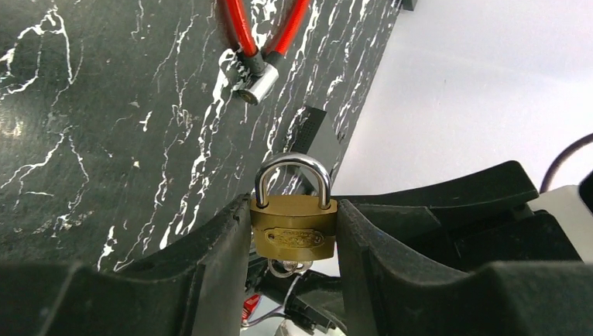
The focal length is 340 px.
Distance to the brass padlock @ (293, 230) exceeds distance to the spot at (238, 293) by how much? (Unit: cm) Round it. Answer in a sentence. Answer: Relative to the camera, the brass padlock @ (293, 230) is deeper than the spot at (238, 293) by 4 centimeters.
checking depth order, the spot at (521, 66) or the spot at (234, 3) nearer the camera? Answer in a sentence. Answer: Depth-wise, of the spot at (521, 66) and the spot at (234, 3), the nearer is the spot at (234, 3).
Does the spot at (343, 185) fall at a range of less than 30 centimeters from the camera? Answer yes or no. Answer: no
